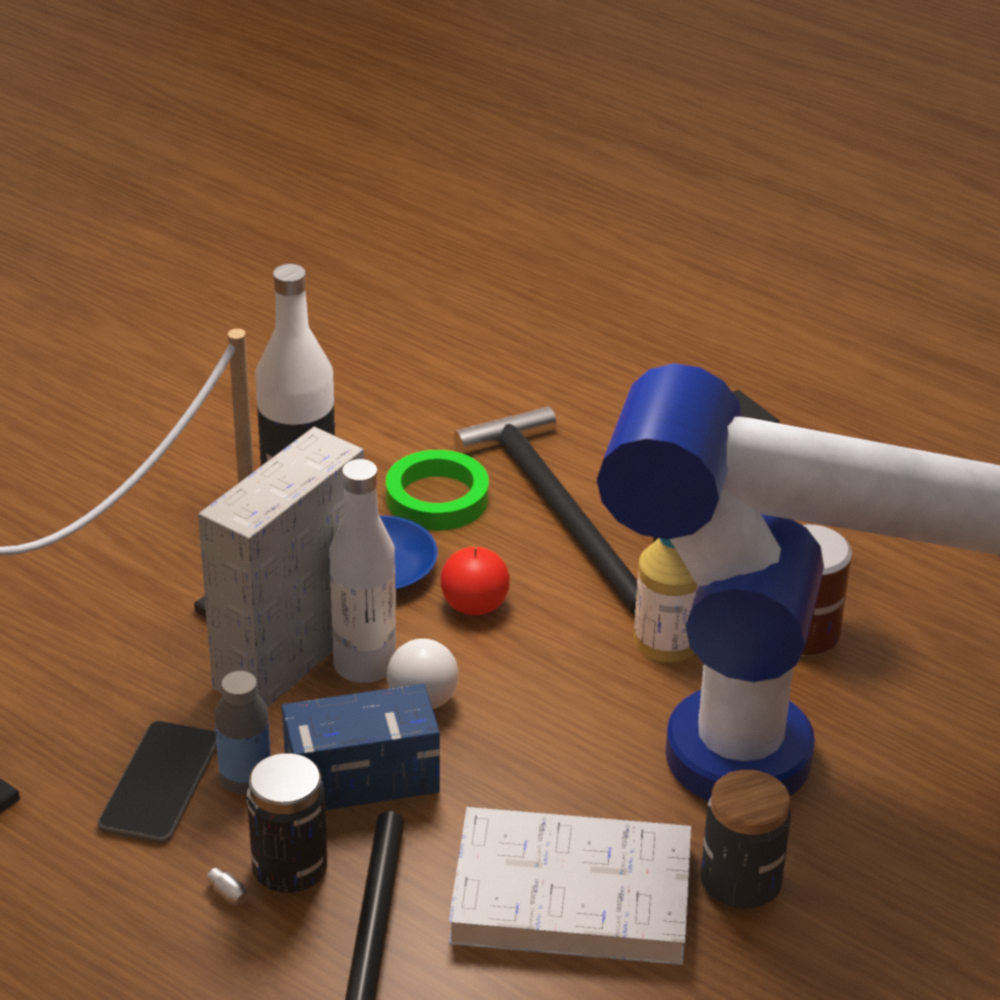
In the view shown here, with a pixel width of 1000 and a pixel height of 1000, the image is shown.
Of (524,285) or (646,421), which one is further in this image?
(524,285)

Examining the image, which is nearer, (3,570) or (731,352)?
(3,570)

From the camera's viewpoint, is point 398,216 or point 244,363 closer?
point 244,363

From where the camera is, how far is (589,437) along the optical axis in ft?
8.302

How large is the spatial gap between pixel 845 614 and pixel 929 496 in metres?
0.328

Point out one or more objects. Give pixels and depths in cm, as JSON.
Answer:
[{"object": "bottle", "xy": [362, 581], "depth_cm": 213.9}, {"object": "ball", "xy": [425, 669], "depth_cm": 214.4}]

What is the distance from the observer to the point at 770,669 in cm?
199.5

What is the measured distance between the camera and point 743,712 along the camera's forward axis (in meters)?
2.056

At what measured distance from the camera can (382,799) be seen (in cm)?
209.0

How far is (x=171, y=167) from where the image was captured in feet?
9.753

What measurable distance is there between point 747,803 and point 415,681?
0.355m

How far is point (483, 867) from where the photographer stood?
1994 mm

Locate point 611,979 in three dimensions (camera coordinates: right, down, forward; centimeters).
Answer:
(9.2, 39.7, 193.5)

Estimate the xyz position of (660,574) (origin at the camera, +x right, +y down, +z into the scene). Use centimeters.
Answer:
(15.0, 7.0, 218.7)

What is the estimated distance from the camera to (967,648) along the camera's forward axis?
226.8 centimetres

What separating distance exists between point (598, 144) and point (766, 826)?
4.345ft

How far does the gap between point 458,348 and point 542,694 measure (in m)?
0.584

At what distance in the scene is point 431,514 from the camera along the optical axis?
238.6cm
